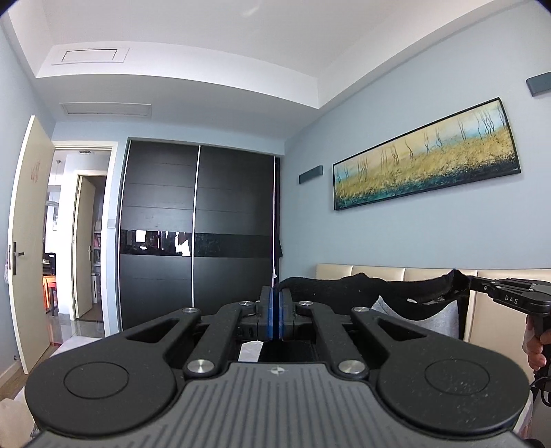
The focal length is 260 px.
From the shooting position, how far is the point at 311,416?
0.043 m

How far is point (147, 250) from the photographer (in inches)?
91.75

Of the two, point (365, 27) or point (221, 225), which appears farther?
point (221, 225)

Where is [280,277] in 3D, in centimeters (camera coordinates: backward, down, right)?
(-293.1, 55.1, 4.1)

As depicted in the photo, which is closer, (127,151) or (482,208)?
(482,208)

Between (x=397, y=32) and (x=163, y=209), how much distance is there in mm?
2560

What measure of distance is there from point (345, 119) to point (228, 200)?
4.803 ft

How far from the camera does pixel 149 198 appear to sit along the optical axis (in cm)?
235.6

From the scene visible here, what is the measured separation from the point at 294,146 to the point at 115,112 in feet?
6.507

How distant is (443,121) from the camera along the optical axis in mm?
1109

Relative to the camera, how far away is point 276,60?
6.293 ft

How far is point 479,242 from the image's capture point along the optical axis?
3.181ft

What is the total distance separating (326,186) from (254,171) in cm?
100.3

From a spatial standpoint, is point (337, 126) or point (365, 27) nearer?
point (365, 27)

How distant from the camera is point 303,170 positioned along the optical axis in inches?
101.51

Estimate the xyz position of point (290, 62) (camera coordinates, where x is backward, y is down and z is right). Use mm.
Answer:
(-1937, -1495, 115)

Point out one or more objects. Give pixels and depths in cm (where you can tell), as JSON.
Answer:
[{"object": "black sliding wardrobe", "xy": [196, 241], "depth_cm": 255.2}, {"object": "open door", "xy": [31, 241]}, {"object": "long landscape painting", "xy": [427, 162], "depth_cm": 125.1}]

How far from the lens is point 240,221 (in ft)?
9.069
